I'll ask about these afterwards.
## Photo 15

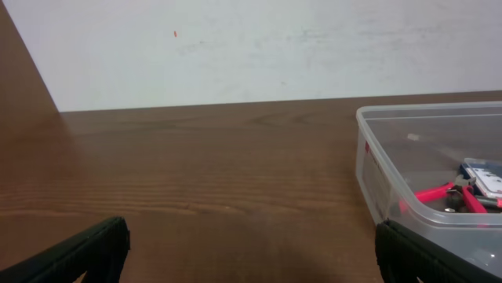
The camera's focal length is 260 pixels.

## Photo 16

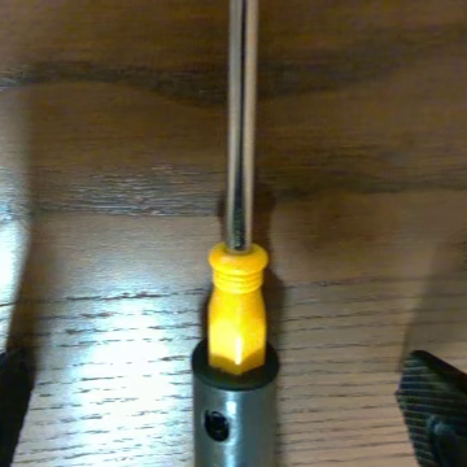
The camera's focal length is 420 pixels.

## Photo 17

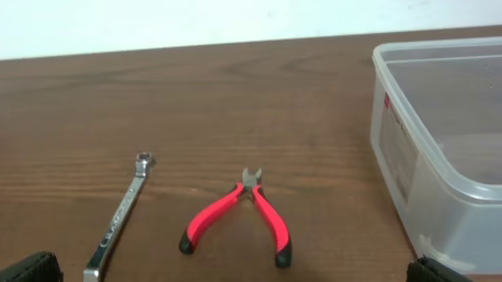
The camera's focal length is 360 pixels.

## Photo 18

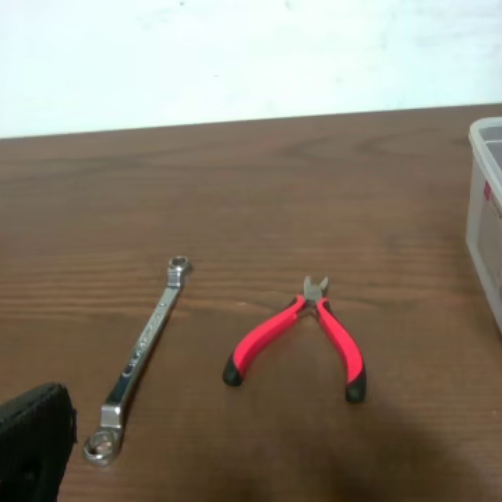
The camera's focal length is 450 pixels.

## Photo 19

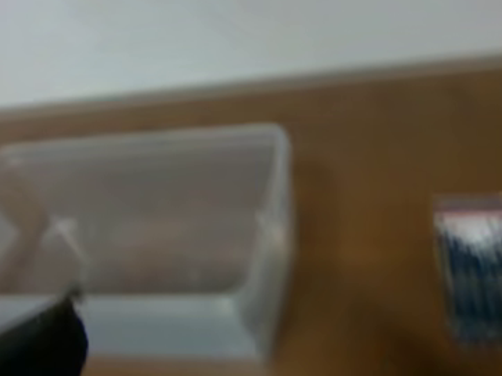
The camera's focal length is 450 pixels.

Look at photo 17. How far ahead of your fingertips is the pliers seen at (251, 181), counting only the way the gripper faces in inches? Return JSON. {"estimate_in": 8.5}
